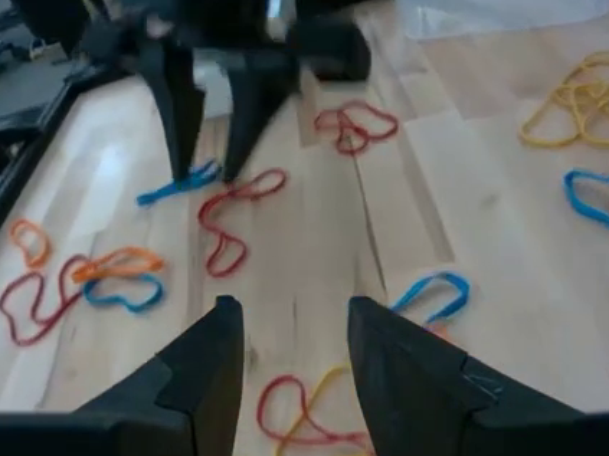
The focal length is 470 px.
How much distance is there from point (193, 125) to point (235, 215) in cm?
8.1

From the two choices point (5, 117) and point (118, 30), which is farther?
point (5, 117)

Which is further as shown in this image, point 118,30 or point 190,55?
point 190,55

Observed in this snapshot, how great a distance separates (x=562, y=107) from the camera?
1.184 ft

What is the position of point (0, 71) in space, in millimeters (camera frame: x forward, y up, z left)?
(3811, 1378, 2657)

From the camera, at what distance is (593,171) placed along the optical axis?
1.019 feet

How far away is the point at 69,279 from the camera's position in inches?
14.26

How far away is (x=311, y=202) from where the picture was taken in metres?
0.356

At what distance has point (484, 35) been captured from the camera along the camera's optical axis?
463 mm

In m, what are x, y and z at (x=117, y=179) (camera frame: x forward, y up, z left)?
(0.454, 0.050, 0.189)

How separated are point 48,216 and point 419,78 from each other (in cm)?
37.9

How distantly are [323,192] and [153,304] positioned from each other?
0.151 meters

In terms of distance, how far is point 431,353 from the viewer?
0.257 feet

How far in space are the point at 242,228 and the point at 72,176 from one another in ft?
0.809

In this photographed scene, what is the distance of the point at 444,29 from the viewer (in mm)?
477

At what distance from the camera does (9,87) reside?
3473 mm

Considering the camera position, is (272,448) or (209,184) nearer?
(272,448)

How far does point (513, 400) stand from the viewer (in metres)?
0.064

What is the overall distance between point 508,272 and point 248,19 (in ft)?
0.693

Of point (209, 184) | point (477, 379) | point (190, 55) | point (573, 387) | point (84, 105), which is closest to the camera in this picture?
point (477, 379)

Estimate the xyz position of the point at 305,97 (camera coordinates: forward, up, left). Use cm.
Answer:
(46.8, 13.0, 0.0)

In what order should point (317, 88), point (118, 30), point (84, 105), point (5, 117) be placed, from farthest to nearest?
point (5, 117)
point (84, 105)
point (317, 88)
point (118, 30)

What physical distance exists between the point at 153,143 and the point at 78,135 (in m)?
0.136
